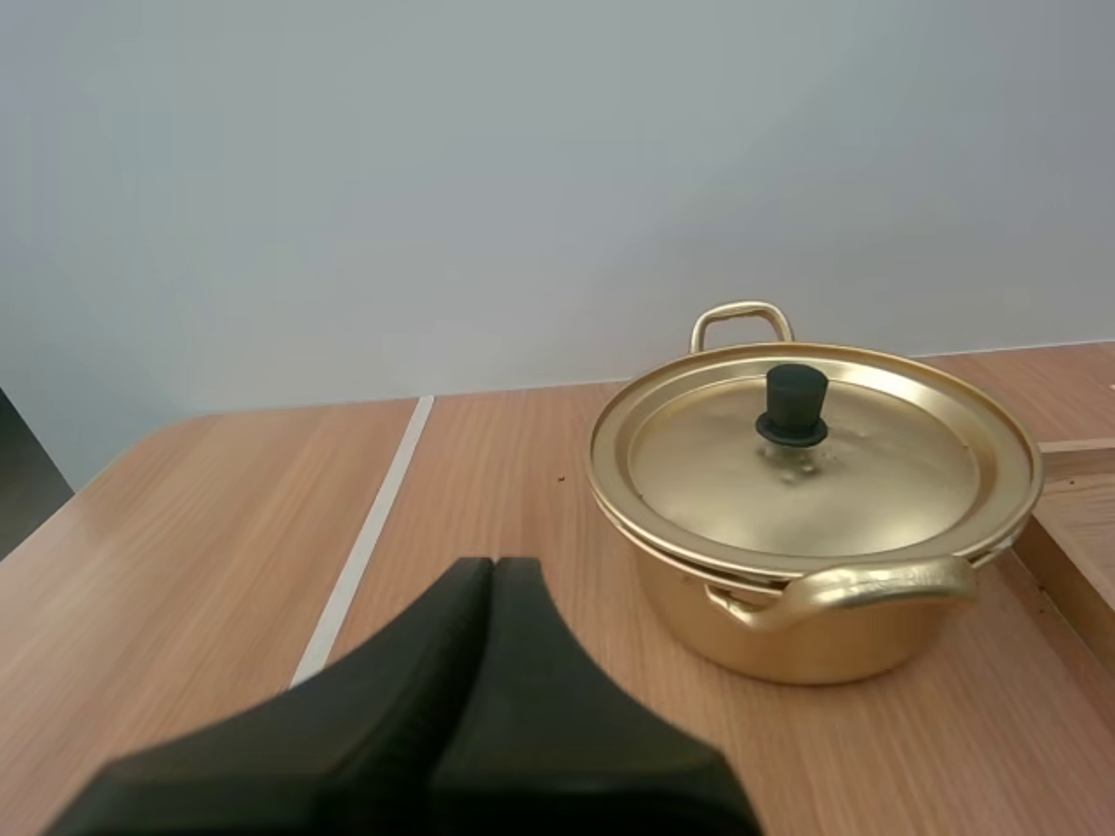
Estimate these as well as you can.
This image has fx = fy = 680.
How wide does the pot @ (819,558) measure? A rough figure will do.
about 16 centimetres
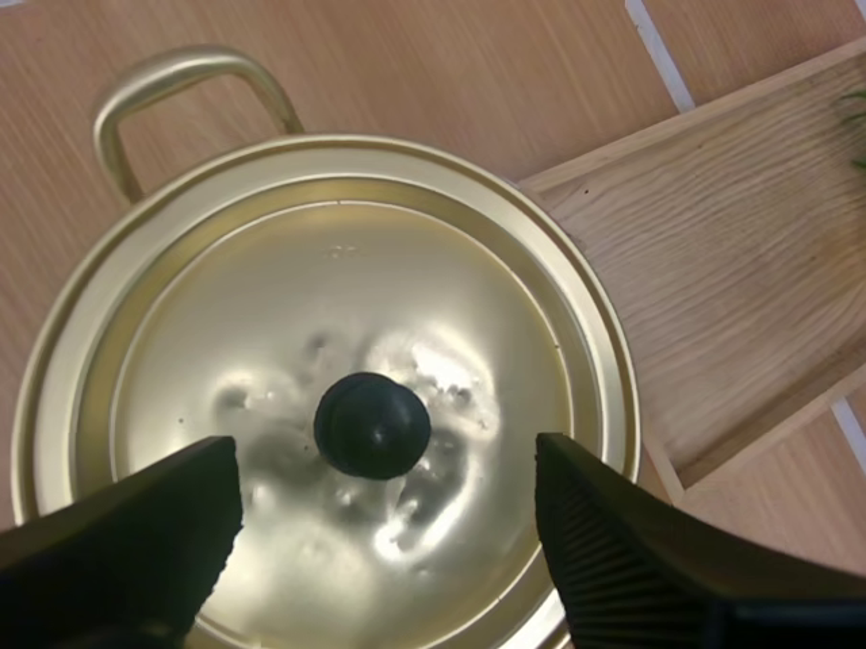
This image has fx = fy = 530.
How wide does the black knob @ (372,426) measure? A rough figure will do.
about 3 centimetres
